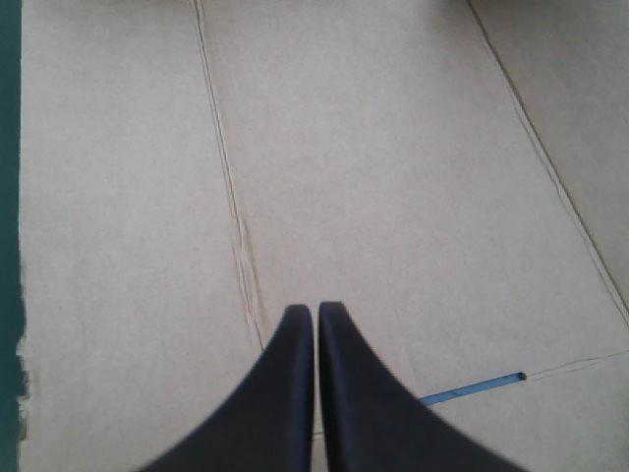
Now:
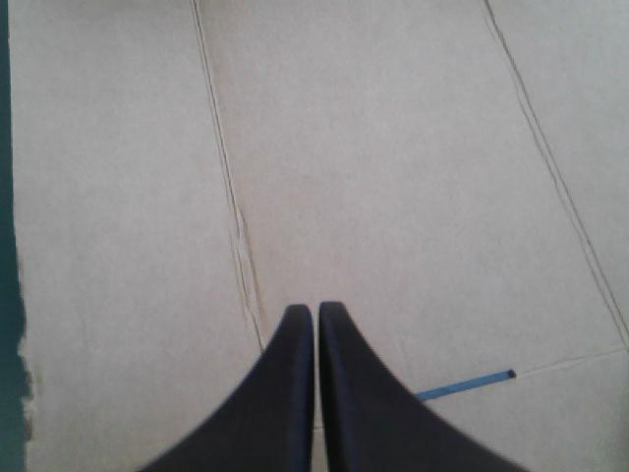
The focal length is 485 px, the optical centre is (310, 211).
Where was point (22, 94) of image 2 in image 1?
[32, 112]
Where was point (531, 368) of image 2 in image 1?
[541, 370]
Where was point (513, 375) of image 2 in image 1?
[523, 377]
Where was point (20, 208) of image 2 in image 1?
[25, 218]
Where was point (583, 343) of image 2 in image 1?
[594, 346]
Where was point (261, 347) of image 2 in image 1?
[262, 349]
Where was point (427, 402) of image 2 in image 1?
[434, 406]
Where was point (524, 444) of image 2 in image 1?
[539, 452]
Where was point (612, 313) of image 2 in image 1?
[622, 315]
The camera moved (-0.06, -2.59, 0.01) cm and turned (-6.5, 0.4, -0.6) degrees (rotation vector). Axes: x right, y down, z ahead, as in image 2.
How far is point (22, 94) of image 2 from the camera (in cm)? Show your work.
Same point in image 1: (32, 112)
Lens distortion: small
With the camera's turn undone = (32, 112) rotated by (6.5, -0.4, 0.6) degrees = (20, 49)
Shift in y = 49 - 94 = -45 px
Pixels from centre = 49 - 211 = -162 px
Depth = (focal length * move down - pixels from centre * move ahead) / shift = (485 * (-2.59) - (-162) * 0.01) / (-45) = (-1256.15 - (-1.62)) / (-45) = -1254.53 / (-45) = 27.9 cm
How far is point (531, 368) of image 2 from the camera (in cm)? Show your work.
Same point in image 1: (541, 370)
Lens distortion: small
With the camera's turn undone = (541, 370) rotated by (6.5, -0.4, 0.6) degrees = (529, 313)
Shift in y = 313 - 368 = -55 px
Pixels from centre = 313 - 211 = 102 px
Depth = (focal length * move down - pixels from centre * move ahead) / shift = (485 * (-2.59) - 102 * 0.01) / (-55) = (-1256.15 - 1.02) / (-55) = -1257.17 / (-55) = 22.9 cm
